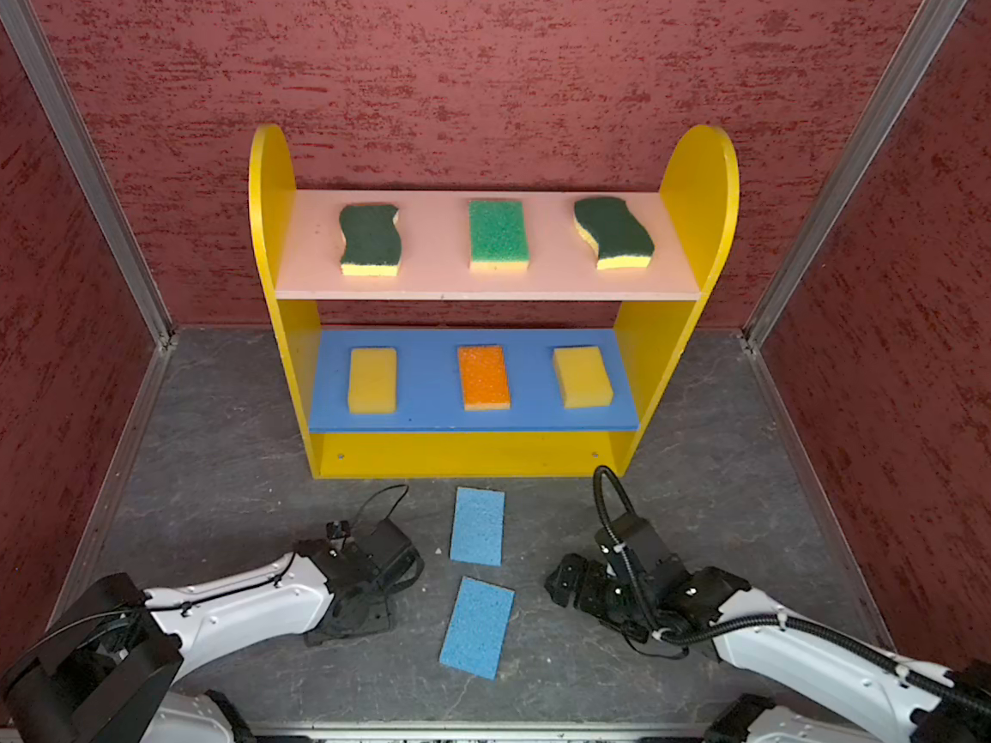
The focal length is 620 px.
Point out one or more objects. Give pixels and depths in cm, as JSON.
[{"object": "orange sponge", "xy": [485, 382], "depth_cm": 94.3}, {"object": "yellow sponge", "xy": [585, 381], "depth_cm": 93.7}]
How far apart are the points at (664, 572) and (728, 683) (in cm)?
27.8
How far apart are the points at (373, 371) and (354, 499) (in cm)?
21.4
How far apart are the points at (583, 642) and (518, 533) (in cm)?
18.2
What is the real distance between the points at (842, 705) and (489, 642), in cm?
43.4
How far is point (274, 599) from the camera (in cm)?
55.3
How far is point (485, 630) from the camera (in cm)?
85.6
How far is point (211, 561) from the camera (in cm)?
93.9
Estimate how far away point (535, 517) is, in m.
0.984
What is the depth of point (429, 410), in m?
0.927
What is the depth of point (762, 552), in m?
0.949
